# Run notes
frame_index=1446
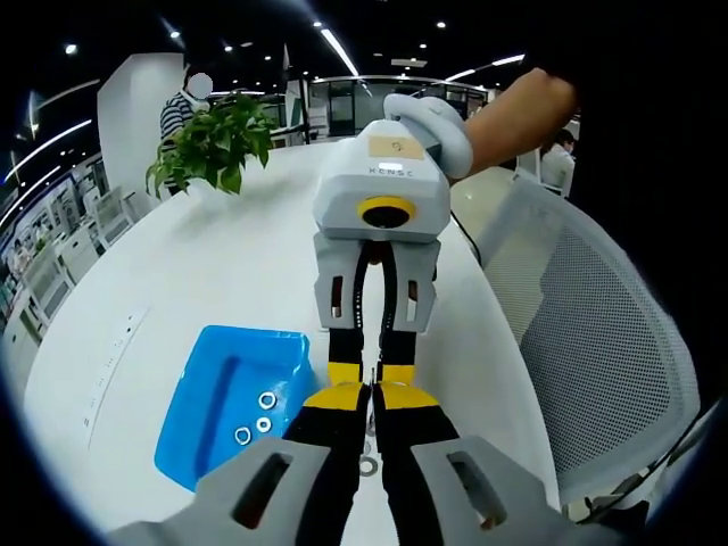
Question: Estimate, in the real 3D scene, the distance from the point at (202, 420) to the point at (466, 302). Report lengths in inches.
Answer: 13.8

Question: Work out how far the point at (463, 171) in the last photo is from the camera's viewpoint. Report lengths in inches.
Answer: 4.6

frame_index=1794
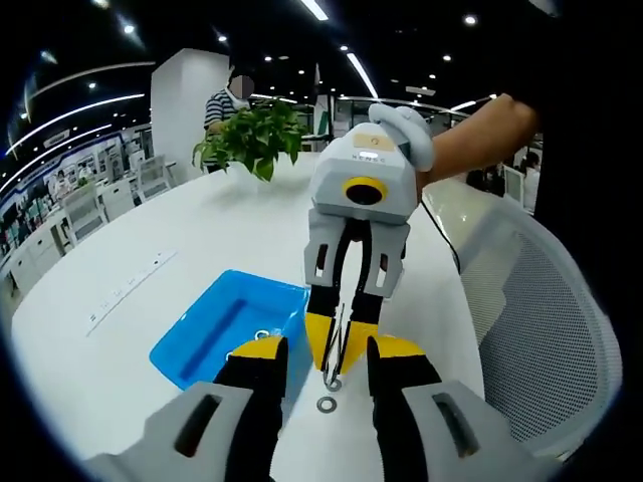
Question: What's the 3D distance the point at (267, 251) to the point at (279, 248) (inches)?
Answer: 1.0

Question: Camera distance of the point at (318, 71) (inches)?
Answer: 57.2

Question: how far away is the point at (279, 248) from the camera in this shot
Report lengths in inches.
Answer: 16.3

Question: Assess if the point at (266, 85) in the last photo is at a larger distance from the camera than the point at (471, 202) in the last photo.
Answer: yes

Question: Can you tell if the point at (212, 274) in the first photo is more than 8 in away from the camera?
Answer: yes

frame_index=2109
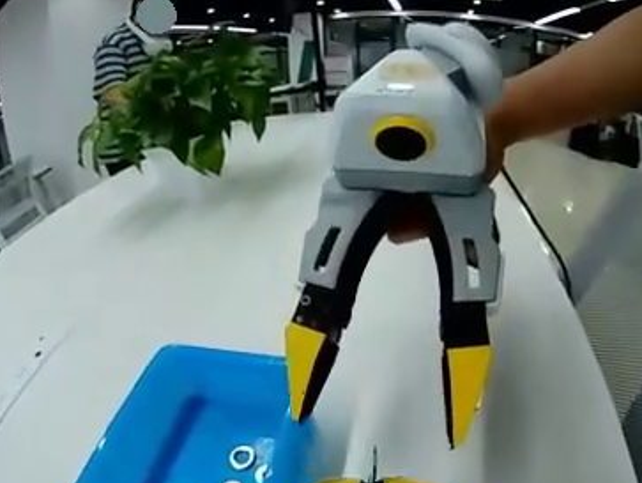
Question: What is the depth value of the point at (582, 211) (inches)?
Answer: 97.2

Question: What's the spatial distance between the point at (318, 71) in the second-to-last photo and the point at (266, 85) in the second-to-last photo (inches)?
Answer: 142.9

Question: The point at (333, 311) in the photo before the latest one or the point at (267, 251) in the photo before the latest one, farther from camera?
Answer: point at (267, 251) in the photo before the latest one

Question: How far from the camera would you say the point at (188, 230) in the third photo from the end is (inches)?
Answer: 20.4

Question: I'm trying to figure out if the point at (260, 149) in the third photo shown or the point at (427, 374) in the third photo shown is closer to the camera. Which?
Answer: point at (427, 374) in the third photo shown

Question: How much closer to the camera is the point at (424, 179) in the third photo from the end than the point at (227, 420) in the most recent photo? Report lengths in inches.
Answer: 6.0

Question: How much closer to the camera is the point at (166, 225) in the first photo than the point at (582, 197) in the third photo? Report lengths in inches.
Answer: 85.9

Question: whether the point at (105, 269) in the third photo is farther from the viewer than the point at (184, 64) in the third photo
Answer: no

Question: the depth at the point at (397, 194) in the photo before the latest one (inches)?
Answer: 4.9

